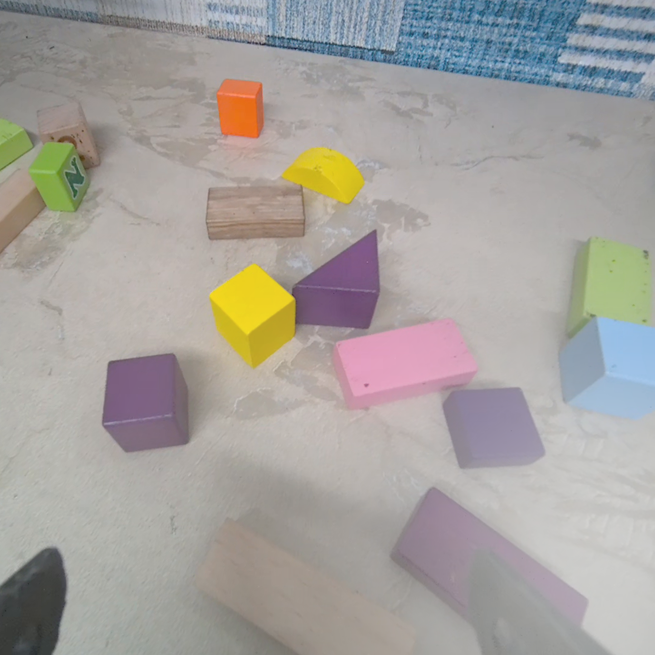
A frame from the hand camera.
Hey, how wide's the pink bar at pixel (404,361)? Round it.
3 cm.

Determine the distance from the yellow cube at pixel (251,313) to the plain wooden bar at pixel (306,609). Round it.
11 cm.

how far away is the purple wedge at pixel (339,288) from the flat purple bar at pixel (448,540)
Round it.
11 cm.

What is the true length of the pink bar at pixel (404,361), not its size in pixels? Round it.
6 cm.

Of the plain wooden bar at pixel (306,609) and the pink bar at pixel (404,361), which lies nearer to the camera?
The plain wooden bar.

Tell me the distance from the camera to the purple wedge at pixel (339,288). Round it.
20 cm.

